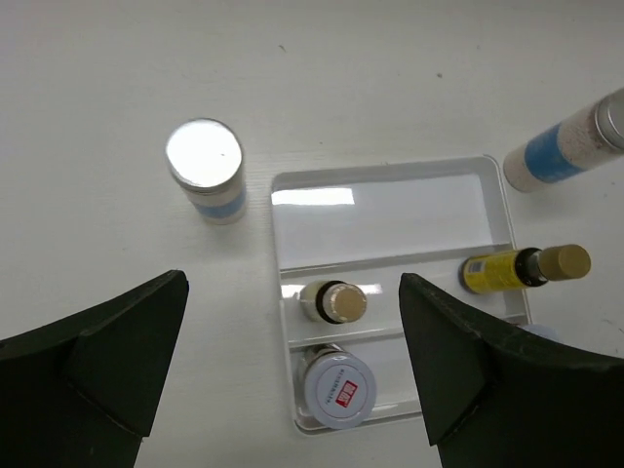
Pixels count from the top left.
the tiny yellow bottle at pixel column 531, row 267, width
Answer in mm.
around 33 mm
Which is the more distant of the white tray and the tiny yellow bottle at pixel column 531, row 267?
the white tray
